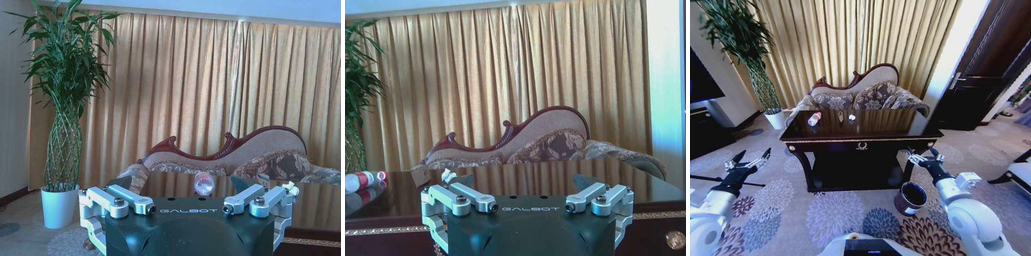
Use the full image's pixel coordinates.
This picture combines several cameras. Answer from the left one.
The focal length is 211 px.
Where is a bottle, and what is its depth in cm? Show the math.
Location: (203, 182)
Endpoints: (194, 184), (214, 184)
Apparent span = 214 - 194 = 20 px
Physical span ≈ 6.4 cm
Depth = focal length × physical span / apparent span = 211 × 6.4 / 20 = 67.5 cm
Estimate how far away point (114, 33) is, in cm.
257.7
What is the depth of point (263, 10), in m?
2.374
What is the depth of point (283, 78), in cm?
265.3
